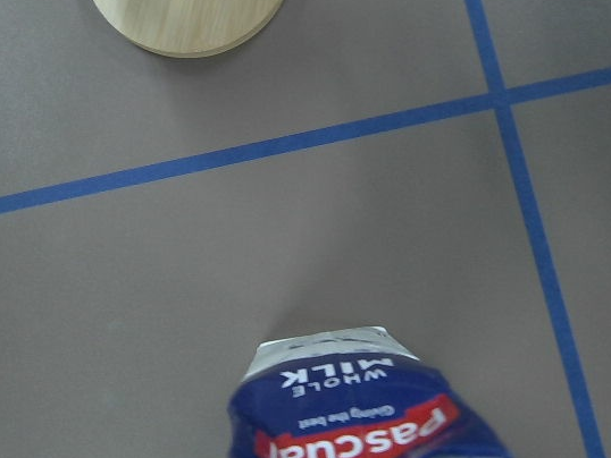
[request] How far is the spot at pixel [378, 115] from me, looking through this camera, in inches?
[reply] 12.6 in
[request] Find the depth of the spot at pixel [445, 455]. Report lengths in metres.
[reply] 0.140 m
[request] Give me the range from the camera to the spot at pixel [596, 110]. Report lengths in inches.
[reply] 12.6 in
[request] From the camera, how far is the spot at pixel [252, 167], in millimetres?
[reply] 317 mm
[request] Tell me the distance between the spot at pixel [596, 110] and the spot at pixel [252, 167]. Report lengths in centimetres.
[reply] 20.8 cm
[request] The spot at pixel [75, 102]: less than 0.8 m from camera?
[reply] yep
